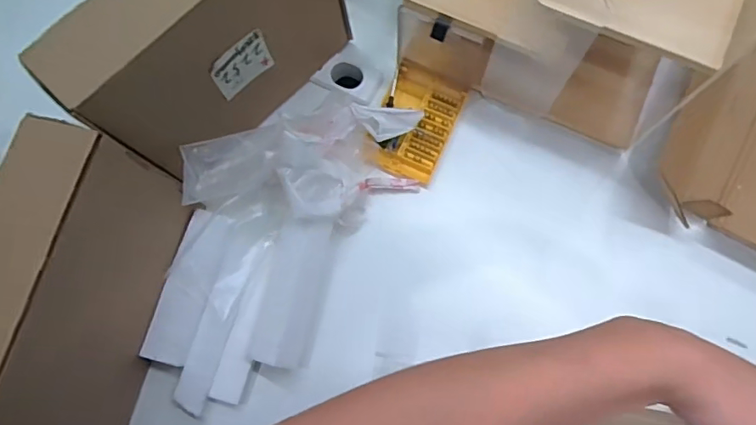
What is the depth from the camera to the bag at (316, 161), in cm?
72.6
